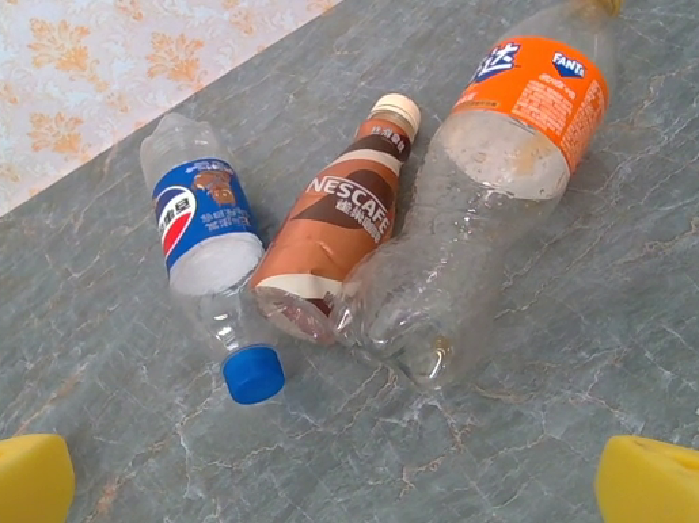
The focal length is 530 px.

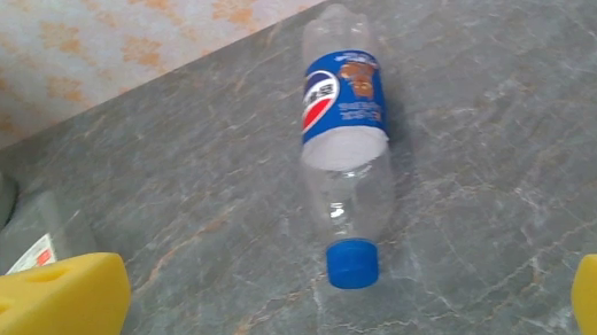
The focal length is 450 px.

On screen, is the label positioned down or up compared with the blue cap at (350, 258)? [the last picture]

Up.

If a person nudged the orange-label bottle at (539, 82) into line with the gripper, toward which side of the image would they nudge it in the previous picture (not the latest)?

Left.

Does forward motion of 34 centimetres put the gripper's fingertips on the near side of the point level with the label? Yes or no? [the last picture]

No.

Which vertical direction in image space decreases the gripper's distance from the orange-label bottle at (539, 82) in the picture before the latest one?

Up.

